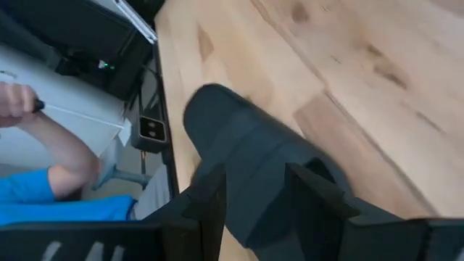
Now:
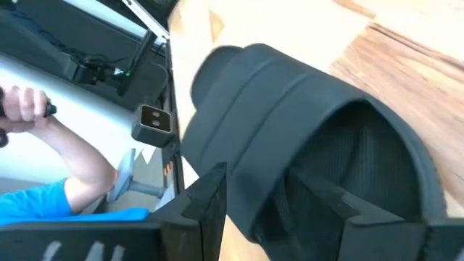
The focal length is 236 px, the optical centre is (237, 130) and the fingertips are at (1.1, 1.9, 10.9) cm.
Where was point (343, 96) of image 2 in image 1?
[306, 158]
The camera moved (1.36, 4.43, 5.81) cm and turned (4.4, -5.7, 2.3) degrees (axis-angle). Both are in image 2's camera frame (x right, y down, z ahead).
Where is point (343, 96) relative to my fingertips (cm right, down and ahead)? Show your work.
Match in image 1: (306, 158)
Lens distortion: small
Corrected for the turn = (306, 158) rotated by (-4.4, 5.7, -2.3) degrees = (335, 175)
Parallax in y = 175 - 96 = 79 px
Pixels from centre = 175 - 130 = 45 px
Depth = (focal length * move down - pixels from centre * move ahead) / parallax = (236 * 4.43 - 45 * 5.81) / 79 = (1045.48 - 261.45) / 79 = 784.03 / 79 = 9.9 cm
Right of the camera = (x - centre x) * depth / focal length = (343 - 237) * 9.9 / 236 = 4.4 cm
Down from the camera = (y - centre y) * depth / focal length = (96 - 130) * 9.9 / 236 = -1.4 cm
From the fingertips = (right, down, depth) - fingertips = (4.4, -1.4, 9.9) - (1.1, 1.9, 10.9) = (3.3, -3.3, -1.0) cm
Between the fingers? no
